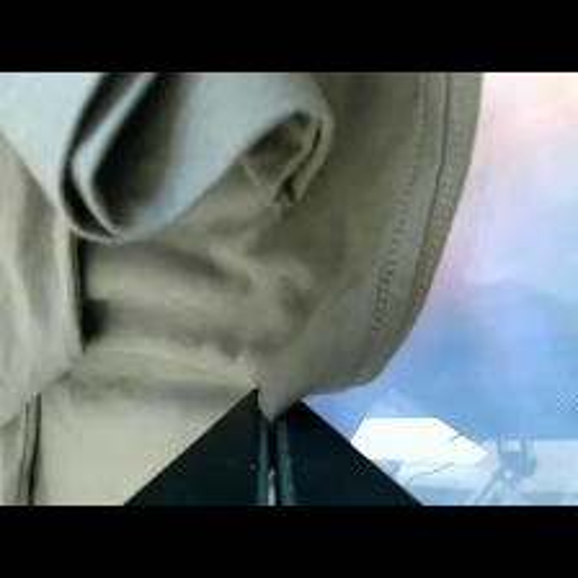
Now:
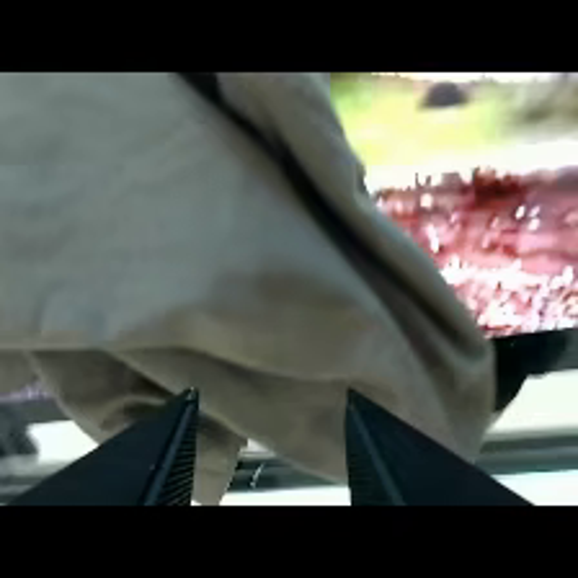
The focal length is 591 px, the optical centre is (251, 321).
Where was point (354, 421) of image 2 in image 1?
on the gripper
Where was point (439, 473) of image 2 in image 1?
on the gripper
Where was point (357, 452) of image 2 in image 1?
on the gripper
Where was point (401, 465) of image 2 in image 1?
on the gripper
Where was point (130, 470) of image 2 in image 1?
on the gripper
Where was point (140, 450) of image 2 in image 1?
on the gripper
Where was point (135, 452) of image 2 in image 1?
on the gripper
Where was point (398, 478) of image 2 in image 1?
on the gripper
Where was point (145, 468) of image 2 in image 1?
on the gripper
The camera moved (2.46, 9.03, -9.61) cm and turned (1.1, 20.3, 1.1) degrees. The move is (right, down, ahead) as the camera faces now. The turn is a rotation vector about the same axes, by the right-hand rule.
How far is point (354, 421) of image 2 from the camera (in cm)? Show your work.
In image 1: it moves with the camera, so can't triangulate
Depth by eye ≈ 14.8 cm
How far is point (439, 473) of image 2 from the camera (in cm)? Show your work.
In image 1: it moves with the camera, so can't triangulate
Depth by eye ≈ 11.4 cm
